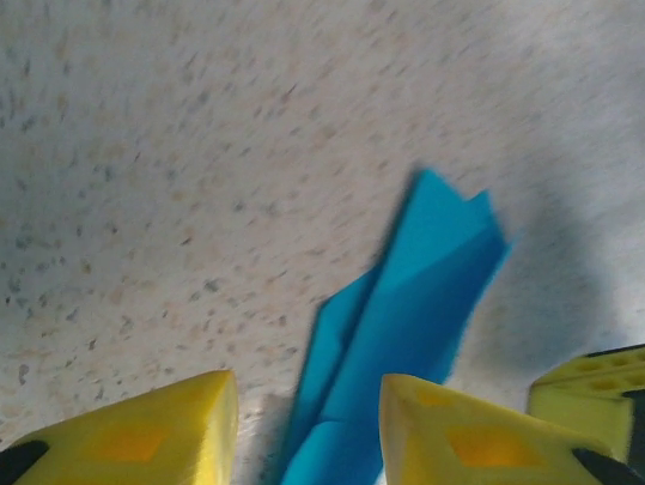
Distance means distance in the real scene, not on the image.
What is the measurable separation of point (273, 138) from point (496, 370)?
0.160m

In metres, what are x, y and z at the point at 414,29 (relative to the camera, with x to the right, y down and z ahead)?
(0.038, -0.087, 0.188)

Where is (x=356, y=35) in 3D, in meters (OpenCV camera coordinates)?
(0.012, -0.077, 0.171)

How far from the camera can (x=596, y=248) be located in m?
0.283

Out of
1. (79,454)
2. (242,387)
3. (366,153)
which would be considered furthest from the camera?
(366,153)

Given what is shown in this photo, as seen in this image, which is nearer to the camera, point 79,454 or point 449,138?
point 79,454

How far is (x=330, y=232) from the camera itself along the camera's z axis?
0.170m

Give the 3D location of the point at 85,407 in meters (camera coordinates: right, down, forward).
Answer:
(-0.065, 0.045, 0.126)

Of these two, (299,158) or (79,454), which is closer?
(79,454)

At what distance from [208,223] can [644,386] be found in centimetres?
17.0

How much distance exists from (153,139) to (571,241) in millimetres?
233

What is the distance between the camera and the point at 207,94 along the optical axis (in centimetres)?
14.0

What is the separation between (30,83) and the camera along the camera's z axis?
11.3 cm

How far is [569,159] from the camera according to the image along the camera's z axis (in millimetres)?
261

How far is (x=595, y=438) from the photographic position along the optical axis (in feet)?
0.591

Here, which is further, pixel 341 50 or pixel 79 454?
pixel 341 50

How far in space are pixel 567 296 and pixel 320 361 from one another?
17.0 centimetres

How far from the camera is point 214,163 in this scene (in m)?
0.143

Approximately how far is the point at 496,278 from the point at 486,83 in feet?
0.302

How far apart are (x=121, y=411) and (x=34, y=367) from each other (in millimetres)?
63

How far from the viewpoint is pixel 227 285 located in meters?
0.148

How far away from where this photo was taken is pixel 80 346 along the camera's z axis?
124 mm

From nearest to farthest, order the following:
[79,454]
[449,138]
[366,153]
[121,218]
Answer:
1. [79,454]
2. [121,218]
3. [366,153]
4. [449,138]
